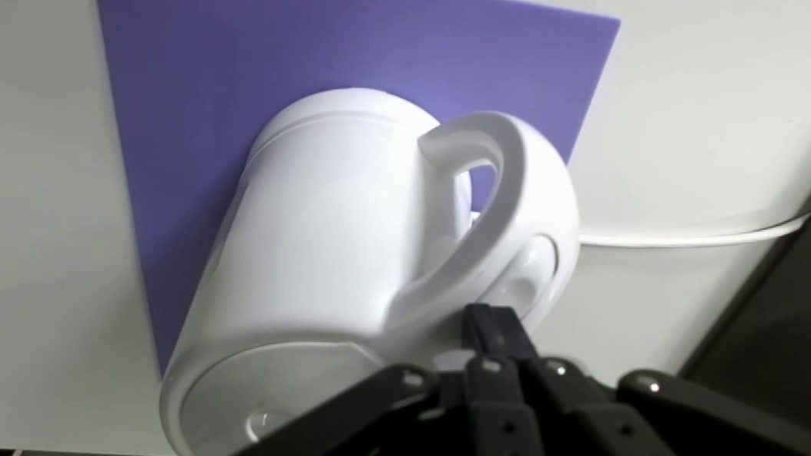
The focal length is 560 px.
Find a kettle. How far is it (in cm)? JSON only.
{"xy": [310, 232], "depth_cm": 20.7}
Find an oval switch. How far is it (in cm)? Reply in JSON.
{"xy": [528, 278], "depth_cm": 17.5}
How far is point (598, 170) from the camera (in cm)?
33.1
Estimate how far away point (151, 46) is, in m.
0.295
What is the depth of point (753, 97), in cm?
30.2
